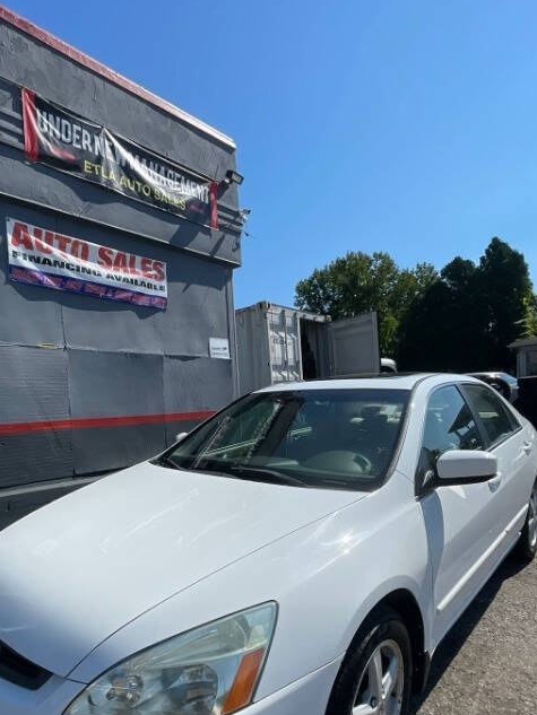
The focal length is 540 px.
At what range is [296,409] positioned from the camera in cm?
309

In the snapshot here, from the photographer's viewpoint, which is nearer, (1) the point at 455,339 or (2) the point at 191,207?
(2) the point at 191,207

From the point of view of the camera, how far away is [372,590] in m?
1.75

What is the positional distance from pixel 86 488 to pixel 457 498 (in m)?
1.89

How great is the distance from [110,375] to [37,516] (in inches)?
148

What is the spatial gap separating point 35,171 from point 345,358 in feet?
20.6

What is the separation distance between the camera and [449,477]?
2358 mm

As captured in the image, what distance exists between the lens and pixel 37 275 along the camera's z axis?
5.39m

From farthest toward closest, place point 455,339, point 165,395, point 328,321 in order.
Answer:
1. point 455,339
2. point 328,321
3. point 165,395

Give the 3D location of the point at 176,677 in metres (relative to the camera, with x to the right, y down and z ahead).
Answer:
(-0.24, 0.86, 1.33)

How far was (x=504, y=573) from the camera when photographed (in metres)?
4.02

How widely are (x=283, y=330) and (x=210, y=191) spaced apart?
98.7 inches

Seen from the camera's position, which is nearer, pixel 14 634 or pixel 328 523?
pixel 14 634

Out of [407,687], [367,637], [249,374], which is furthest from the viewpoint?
[249,374]

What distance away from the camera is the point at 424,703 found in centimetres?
238

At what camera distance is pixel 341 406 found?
9.76 ft

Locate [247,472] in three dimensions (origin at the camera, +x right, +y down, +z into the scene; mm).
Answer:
(-105, 559, 2547)

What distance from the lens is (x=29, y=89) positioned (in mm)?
5561

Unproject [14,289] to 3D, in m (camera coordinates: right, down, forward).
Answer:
(-2.49, -0.65, 5.18)

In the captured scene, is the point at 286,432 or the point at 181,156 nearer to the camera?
the point at 286,432

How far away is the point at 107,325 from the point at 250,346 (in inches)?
124

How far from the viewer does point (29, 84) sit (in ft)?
18.3

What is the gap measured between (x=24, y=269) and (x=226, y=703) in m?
4.91
